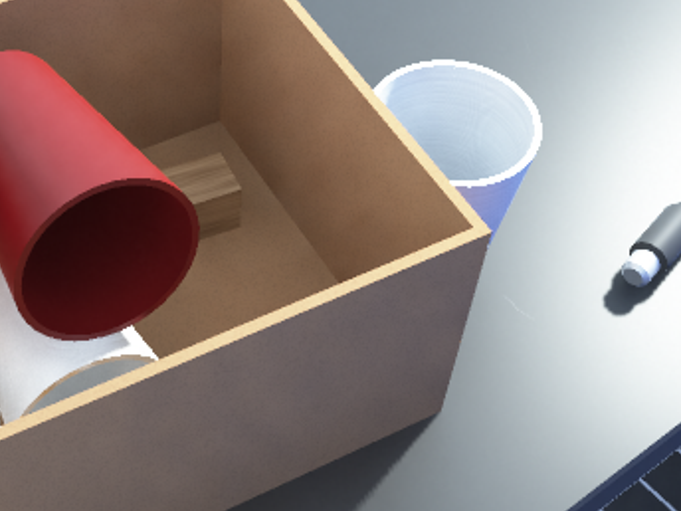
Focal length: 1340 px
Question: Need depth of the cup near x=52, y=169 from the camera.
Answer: It's about 18.6 inches away.

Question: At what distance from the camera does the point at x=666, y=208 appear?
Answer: It's 25.6 inches away.

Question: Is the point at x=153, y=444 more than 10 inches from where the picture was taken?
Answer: yes

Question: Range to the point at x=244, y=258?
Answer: 24.6 inches from the camera.

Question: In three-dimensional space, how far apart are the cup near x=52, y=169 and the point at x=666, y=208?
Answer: It's about 12.2 inches.

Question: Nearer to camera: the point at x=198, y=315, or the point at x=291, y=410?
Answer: That would be the point at x=291, y=410.

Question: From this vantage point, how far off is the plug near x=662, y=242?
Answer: Its depth is about 24.9 inches.

